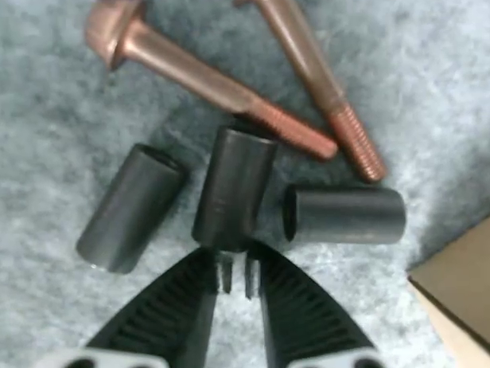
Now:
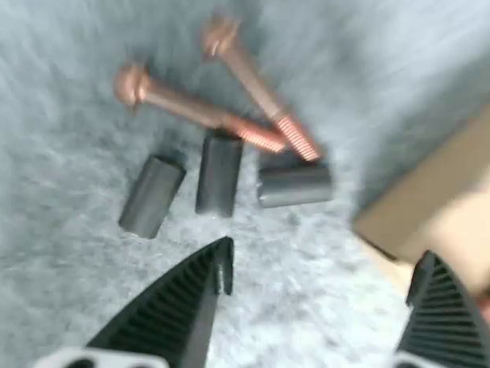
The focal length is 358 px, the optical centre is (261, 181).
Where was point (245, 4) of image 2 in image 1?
out of view
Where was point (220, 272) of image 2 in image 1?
on the gripper
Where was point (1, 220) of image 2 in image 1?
out of view
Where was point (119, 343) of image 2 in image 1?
on the gripper
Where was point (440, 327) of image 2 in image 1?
on the gripper
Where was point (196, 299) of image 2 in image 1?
on the gripper
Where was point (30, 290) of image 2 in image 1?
out of view
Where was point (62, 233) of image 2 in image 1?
out of view
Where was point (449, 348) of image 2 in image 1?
on the gripper
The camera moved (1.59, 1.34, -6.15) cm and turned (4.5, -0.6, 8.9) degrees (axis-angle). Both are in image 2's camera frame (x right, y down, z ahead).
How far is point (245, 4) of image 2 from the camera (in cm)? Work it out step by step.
In image 1: out of view, so can't triangulate
Estimated depth ≈ 15.1 cm
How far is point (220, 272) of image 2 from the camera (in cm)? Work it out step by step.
In image 1: it moves with the camera, so can't triangulate
Estimated depth ≈ 11.7 cm
